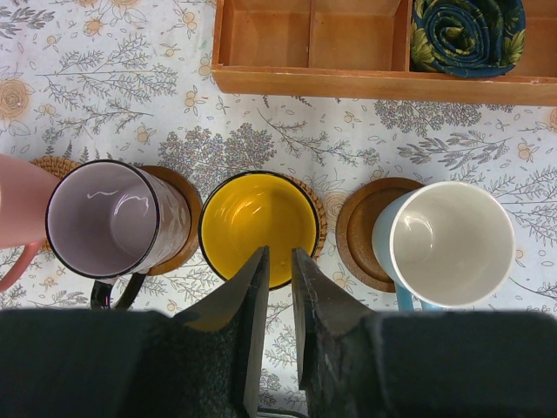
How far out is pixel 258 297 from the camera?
9.8 cm

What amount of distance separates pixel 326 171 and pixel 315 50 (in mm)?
123

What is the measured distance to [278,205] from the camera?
327 mm

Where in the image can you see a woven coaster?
(318,208)

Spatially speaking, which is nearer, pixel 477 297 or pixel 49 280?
pixel 477 297

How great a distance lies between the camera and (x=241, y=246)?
0.328 meters

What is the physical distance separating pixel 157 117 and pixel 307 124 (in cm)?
15.5

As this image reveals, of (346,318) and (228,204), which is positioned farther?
(228,204)

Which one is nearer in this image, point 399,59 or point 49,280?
point 399,59

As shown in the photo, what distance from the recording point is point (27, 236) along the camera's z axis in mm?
290

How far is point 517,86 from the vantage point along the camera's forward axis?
293 millimetres

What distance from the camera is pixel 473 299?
0.219 metres

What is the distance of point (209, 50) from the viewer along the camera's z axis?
353 mm

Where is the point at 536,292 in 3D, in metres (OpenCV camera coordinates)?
(0.245, 0.076, 0.323)

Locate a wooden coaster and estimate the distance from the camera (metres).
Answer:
[193, 202], 0.335 metres

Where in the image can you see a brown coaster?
(358, 231)

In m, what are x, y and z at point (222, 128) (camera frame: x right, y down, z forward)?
(-0.060, -0.086, 0.348)

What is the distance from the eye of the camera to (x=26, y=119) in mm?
359

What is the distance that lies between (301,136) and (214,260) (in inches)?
6.27

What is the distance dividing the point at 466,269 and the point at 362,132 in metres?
0.161
